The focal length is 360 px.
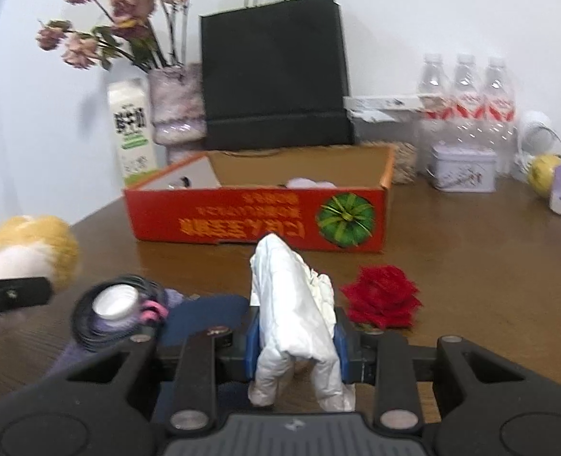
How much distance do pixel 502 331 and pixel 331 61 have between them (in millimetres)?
453

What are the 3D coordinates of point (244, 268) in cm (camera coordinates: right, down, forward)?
(-3.7, 4.1, 36.3)

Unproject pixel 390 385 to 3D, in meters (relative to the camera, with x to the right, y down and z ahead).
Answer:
(0.023, 0.033, 0.067)

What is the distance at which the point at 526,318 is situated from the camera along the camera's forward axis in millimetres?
227

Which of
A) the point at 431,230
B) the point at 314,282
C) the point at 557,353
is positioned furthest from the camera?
the point at 431,230

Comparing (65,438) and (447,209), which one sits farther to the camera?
(447,209)

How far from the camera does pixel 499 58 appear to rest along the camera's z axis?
49.6cm

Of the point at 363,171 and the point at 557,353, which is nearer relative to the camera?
the point at 557,353

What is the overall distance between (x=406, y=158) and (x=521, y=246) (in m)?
0.265

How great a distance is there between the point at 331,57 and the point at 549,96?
44.0cm

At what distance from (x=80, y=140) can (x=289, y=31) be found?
26.10 inches

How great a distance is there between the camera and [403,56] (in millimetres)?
577

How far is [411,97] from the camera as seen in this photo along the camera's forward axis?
1.564 feet

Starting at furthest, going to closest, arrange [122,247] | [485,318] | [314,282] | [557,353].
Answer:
[122,247] → [485,318] → [557,353] → [314,282]

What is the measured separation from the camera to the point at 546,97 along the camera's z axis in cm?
51.2

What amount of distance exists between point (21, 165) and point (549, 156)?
141.1 cm

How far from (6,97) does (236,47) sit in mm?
925

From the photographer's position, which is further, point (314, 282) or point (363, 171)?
point (363, 171)

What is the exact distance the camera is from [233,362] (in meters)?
0.092

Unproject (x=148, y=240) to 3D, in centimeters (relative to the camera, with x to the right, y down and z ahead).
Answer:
(-17.8, 1.7, 45.6)

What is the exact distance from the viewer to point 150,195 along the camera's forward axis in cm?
41.8

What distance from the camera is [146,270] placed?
381 mm

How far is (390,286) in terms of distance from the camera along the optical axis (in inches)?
9.61
